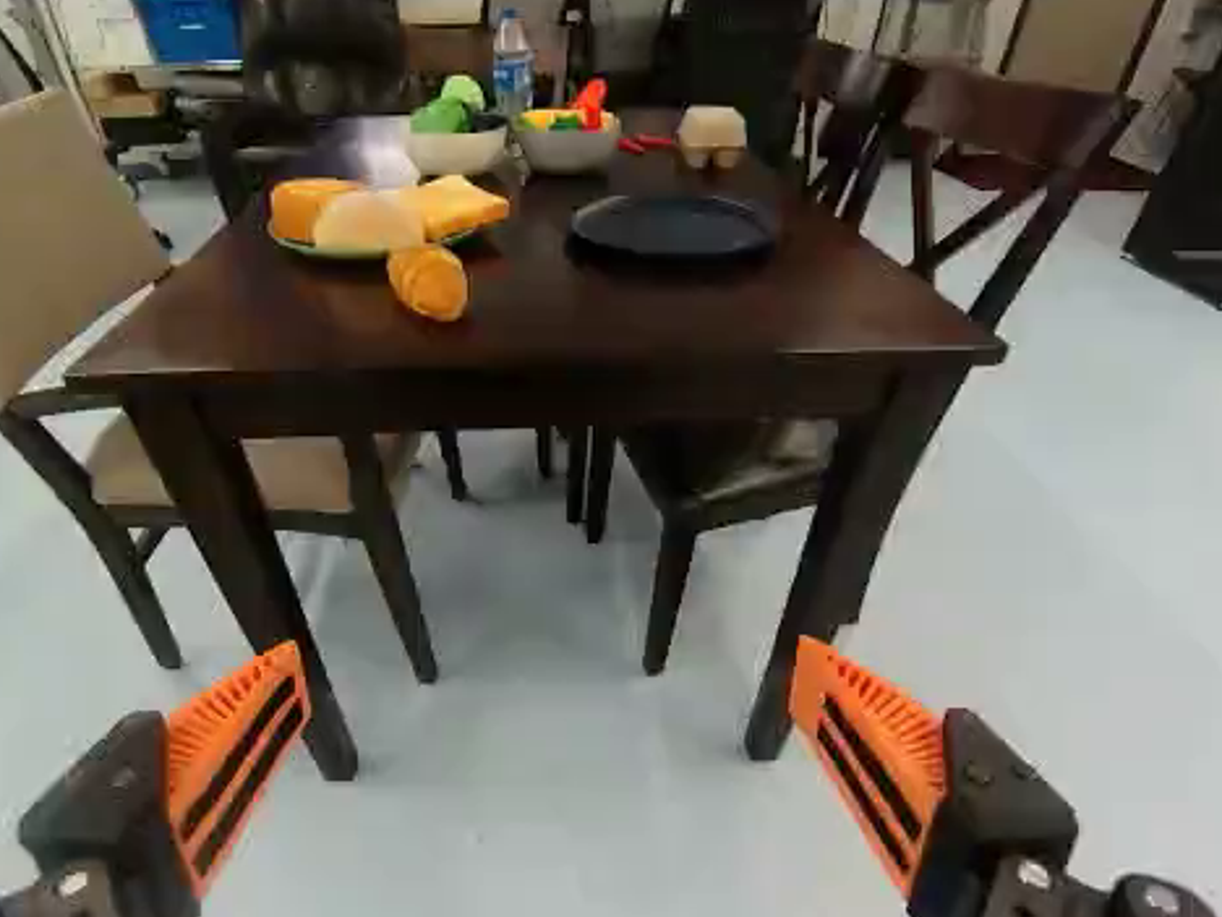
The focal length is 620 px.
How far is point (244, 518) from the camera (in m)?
0.63
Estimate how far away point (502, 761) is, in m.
1.04
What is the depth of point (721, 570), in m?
1.35
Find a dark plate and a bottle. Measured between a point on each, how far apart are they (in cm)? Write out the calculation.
Dark plate: at (633, 228), depth ≈ 76.8 cm
Bottle: at (515, 64), depth ≈ 99.7 cm
Difference across the image ≈ 41.4 cm
Depth difference = 99.7 − 76.8 = 22.9 cm
Straight-line distance = √(difference across the image² + depth difference²) = √(41.4² + 22.9²) = 47.3 cm
